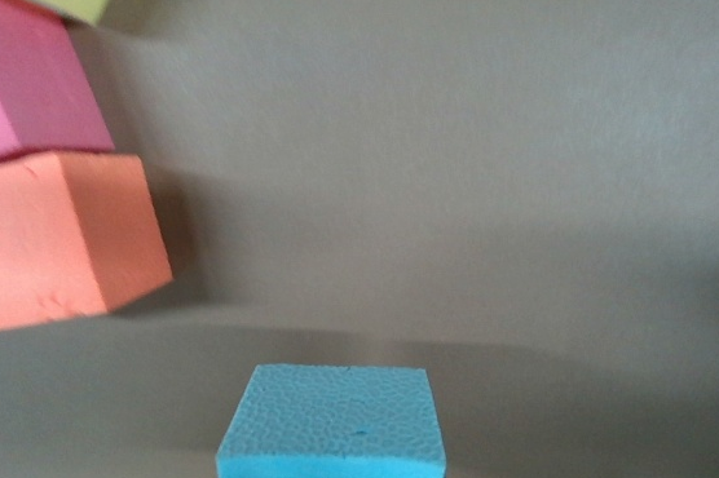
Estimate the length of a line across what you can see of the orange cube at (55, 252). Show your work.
Physical span ≈ 6.1 cm
Edge pixels: (39, 154), (67, 318)
Apparent span = √((67 - 39)² + (318 - 154)²) = 166 px
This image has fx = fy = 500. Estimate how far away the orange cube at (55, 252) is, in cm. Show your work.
Depth = focal length · physical span / apparent span = 500 · 6.1 / 166 = 18.4 cm
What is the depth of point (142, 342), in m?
0.26
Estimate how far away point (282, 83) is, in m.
0.22
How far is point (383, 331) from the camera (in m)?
0.25
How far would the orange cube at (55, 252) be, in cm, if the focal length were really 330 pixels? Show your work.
Depth = focal length · physical span / apparent span = 330 · 6.1 / 166 = 12.1 cm
